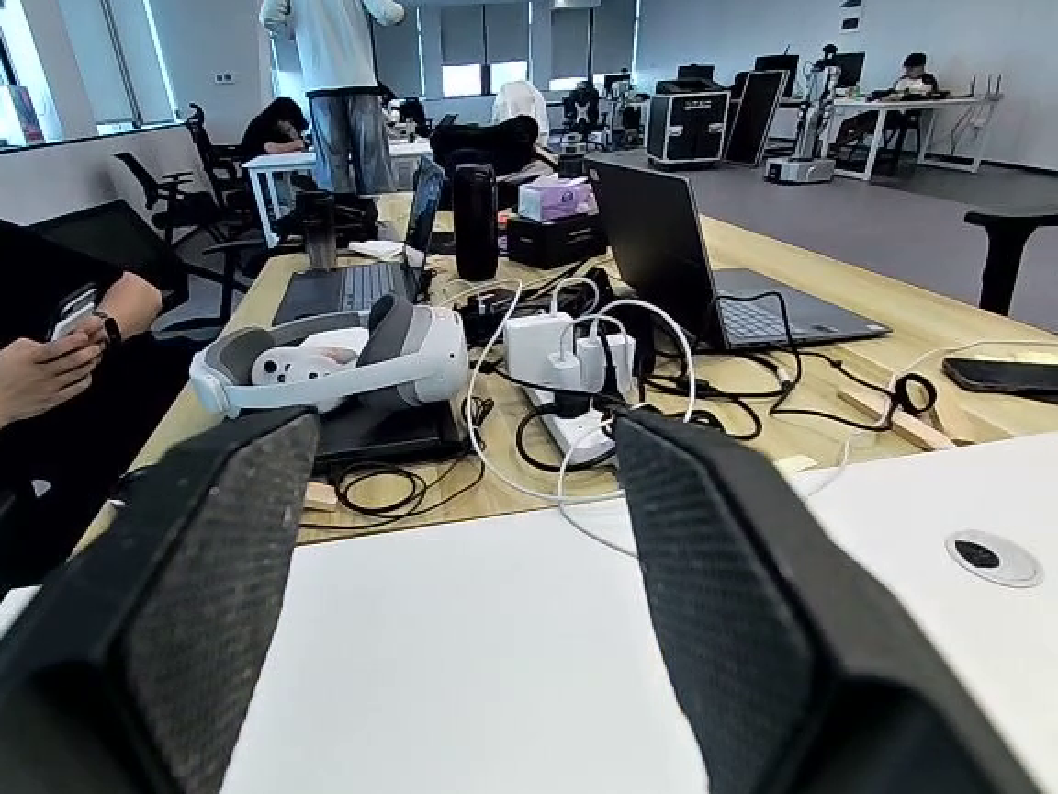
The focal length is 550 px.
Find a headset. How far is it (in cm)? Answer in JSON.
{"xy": [410, 364], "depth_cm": 56.8}
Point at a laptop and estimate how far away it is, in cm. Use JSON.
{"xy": [337, 291], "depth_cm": 115.1}
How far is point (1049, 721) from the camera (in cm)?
30.8
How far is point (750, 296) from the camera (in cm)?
93.3
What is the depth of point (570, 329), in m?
0.610
